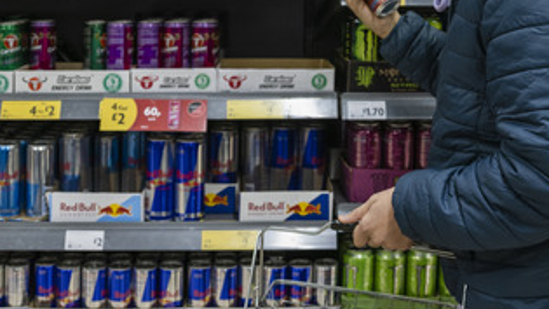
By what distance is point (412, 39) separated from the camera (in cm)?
220

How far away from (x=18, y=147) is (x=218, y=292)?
69 cm

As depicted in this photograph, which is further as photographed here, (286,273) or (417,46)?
(286,273)

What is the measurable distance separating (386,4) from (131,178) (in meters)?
0.96

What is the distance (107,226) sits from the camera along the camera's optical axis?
2674 millimetres

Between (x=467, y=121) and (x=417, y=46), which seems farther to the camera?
(x=417, y=46)

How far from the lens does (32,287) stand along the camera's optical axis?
2.78m

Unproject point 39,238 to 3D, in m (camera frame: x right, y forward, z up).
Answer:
(-0.65, 2.64, -0.23)

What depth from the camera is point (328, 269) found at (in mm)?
2714

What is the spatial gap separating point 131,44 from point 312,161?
60 centimetres

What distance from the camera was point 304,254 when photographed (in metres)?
2.80

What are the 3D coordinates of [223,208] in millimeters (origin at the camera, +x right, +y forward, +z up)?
(-145, 2758, -153)

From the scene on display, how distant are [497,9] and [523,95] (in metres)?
0.15

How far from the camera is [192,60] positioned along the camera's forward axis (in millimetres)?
2692

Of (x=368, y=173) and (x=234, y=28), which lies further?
(x=234, y=28)

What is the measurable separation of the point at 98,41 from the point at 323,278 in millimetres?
906

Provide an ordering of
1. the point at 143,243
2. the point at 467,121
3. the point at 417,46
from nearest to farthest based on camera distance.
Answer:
1. the point at 467,121
2. the point at 417,46
3. the point at 143,243

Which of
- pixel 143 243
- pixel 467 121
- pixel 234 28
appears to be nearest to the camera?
pixel 467 121

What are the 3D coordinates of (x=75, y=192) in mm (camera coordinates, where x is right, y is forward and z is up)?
(-555, 2691, -107)

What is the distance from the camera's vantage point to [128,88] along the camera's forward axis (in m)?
2.65

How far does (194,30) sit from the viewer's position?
8.82ft

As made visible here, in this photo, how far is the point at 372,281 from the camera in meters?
2.74

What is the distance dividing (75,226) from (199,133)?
0.43 meters
